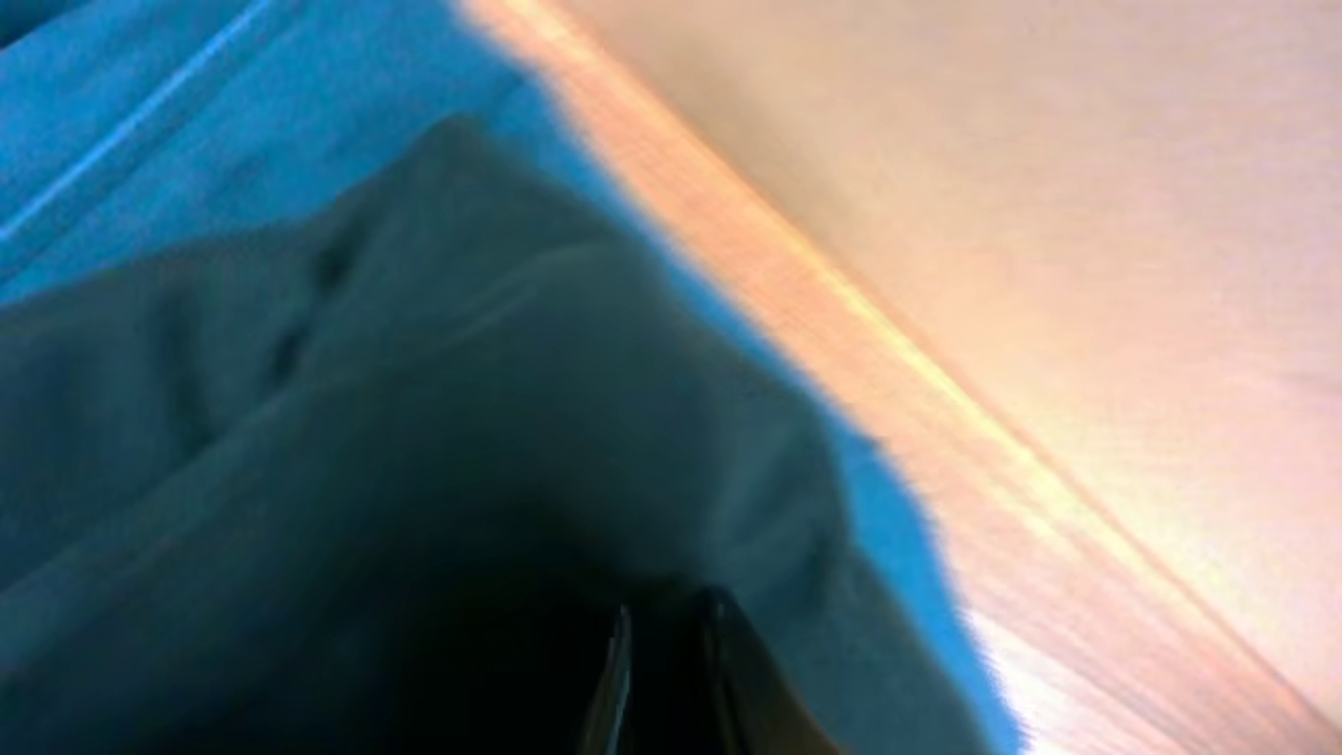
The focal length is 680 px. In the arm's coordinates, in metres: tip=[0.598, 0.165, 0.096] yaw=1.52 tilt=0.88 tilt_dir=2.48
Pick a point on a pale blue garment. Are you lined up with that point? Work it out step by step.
Pale blue garment: pixel (202, 114)
Spot straight below the gripper: (450, 579)
Error right in the image ≈ -0.068 m
Error up in the image ≈ 0.106 m
Image right, in the arm's axes = (cos(yaw), sin(yaw)) = (cos(1.52), sin(1.52)) = (0.051, 0.999)
Image up, in the arm's axes = (-sin(yaw), cos(yaw)) = (-0.999, 0.051)
Move = error right × image right + error up × image up = -0.068 × (0.051, 0.999) + 0.106 × (-0.999, 0.051) = (-0.109, -0.063) m
Target = tip + move = (0.598, 0.165) + (-0.109, -0.063) = (0.489, 0.102) m
Length of the move = √((-0.109)² + (-0.063)²) = 0.126 m
Lined up (within 0.02 m)? 0.126 ≥ 0.02, so no
